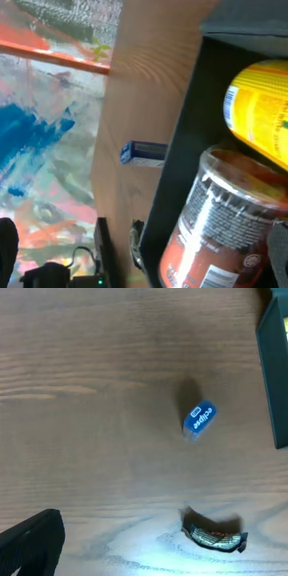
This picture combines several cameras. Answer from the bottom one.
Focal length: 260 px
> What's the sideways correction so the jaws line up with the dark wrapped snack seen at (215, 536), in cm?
For the dark wrapped snack seen at (215, 536): 4.4 cm right.
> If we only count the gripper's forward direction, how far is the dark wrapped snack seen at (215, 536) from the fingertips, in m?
Close to 0.155 m.
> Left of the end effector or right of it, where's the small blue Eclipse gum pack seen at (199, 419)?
Pretty sure it's right.
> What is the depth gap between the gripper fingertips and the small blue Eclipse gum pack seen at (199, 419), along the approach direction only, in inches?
Roughly 7.6 in.
